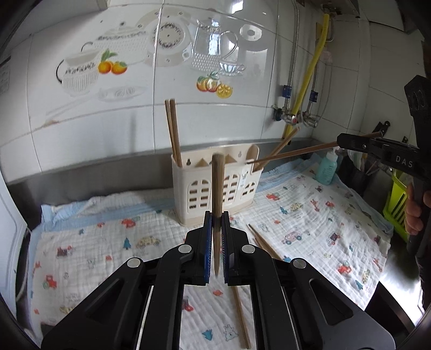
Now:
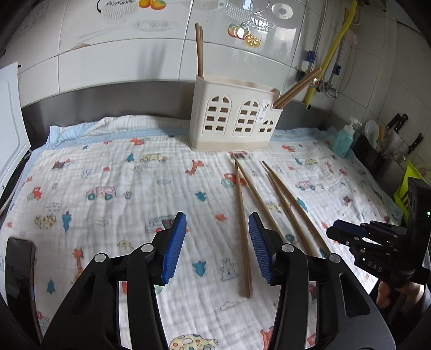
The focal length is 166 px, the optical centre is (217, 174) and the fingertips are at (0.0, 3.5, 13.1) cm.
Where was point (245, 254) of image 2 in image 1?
[241, 318]
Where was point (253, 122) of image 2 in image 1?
[235, 191]
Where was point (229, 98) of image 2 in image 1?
[207, 179]
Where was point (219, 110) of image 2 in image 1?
[200, 191]
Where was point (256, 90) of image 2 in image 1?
[233, 165]
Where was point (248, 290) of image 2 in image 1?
[247, 343]
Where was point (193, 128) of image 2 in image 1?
[179, 207]
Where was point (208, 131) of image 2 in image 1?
[192, 210]
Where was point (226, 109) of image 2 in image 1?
[207, 189]
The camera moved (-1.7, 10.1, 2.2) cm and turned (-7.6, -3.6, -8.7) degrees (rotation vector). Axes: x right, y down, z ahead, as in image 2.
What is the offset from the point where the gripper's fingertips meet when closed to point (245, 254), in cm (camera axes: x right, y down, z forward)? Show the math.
In image 1: (241, 318)
Lens distortion: too large to triangulate
Depth by eye ≈ 18.3 cm
Right of the camera ≈ 3.4 cm
Down from the camera ≈ 9.7 cm
From the fingertips = (right, down, depth) - fingertips = (3.4, 9.7, 18.3) - (0.0, 3.5, 13.1) = (3.4, 6.2, 5.2) cm
Is that point where the fingertips would close? no
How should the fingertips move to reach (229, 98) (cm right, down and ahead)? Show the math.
In image 1: (207, 179)
Lens distortion: too large to triangulate
Depth by eye ≈ 26.8 cm
Right of the camera ≈ 2.1 cm
Down from the camera ≈ -13.2 cm
From the fingertips = (right, down, depth) - fingertips = (2.1, -13.2, 26.8) - (0.0, 3.5, 13.1) = (2.1, -16.7, 13.7) cm
Is that point where the fingertips would close? no
